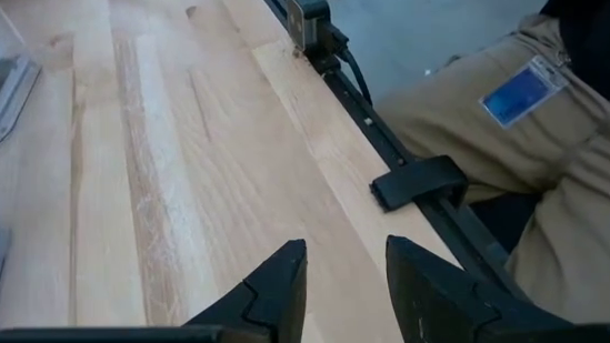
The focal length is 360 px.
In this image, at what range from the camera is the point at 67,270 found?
24.5 centimetres

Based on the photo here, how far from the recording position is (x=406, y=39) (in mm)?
1818

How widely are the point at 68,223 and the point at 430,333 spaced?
0.930 ft

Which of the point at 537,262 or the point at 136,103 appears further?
the point at 537,262

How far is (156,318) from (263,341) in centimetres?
19.5

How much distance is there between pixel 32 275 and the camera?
0.804 feet

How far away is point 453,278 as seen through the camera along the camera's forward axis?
7.4 cm

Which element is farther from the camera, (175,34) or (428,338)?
(175,34)

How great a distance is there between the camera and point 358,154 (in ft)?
0.915

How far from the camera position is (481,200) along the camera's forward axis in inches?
24.75

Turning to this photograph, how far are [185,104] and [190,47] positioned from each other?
0.099m

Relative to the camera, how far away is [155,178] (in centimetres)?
28.8

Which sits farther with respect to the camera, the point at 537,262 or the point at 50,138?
the point at 537,262

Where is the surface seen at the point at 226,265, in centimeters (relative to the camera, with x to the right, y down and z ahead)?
(-5.1, 6.2, 23.3)

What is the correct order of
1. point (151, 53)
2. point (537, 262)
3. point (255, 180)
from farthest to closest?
point (537, 262) > point (151, 53) > point (255, 180)

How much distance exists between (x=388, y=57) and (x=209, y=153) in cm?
160.7

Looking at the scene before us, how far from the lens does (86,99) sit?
36.8 cm

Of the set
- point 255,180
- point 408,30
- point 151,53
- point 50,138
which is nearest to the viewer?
point 255,180

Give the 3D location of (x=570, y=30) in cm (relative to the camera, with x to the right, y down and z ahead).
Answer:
(42.1, -22.4, 56.7)

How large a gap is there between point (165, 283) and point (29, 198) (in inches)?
6.08

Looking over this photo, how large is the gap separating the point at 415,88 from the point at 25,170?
56.4 centimetres

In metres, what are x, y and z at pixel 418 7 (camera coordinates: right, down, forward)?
(0.625, -0.905, 1.994)

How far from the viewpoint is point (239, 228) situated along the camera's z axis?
25.0 centimetres
